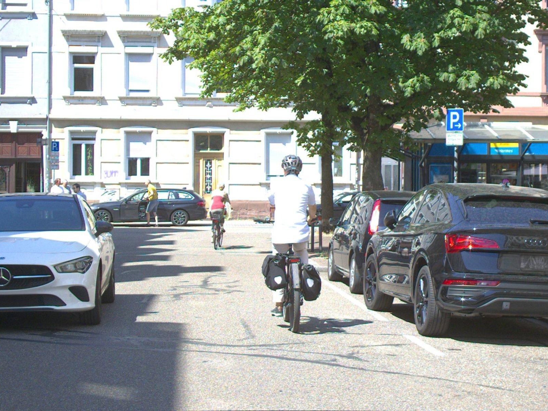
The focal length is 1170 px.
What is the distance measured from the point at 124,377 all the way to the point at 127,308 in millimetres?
5730

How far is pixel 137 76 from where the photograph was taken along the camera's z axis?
5031 cm

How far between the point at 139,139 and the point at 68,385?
1659 inches

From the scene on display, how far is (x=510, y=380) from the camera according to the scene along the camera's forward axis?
9.50 metres

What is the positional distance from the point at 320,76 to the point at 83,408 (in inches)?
774

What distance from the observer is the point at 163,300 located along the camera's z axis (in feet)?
51.7

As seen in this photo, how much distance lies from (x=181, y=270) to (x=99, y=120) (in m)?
29.1

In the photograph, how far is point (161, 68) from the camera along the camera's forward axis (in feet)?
166

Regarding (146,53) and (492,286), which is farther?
(146,53)

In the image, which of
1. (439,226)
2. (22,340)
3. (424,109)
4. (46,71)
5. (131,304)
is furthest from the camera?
(46,71)

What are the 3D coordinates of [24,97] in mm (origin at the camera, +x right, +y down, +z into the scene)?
(-10601, -4578, 49907)

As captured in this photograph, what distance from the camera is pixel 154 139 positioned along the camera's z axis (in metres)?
50.5

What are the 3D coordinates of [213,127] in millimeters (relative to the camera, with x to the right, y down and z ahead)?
(-2606, -3318, 50508)

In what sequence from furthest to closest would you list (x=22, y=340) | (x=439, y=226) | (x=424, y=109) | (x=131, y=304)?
1. (x=424, y=109)
2. (x=131, y=304)
3. (x=439, y=226)
4. (x=22, y=340)

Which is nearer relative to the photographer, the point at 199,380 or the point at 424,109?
the point at 199,380

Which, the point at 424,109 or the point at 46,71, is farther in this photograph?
the point at 46,71

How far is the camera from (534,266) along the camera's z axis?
1153 cm

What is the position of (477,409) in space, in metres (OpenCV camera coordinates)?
(1.41, 1.41, 8.14)

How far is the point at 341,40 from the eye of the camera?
21157 millimetres

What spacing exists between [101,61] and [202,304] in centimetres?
4242

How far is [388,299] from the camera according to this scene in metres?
14.8

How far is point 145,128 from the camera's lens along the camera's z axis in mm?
50283

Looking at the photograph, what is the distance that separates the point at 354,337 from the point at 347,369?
7.60 feet
